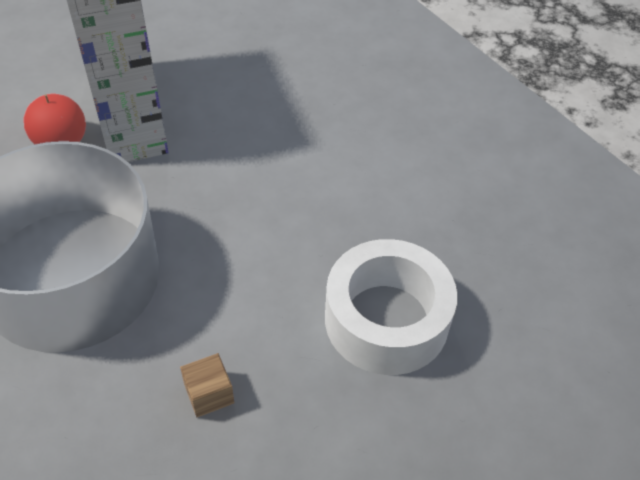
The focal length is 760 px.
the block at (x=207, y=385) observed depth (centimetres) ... 62.2
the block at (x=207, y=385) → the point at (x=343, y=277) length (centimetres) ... 15.1
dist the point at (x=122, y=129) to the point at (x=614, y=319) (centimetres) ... 51.7
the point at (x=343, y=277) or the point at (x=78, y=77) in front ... point at (x=343, y=277)
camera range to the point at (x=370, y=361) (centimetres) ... 65.7
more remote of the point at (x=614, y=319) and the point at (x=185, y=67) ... point at (x=185, y=67)
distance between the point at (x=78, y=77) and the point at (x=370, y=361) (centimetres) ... 50.7
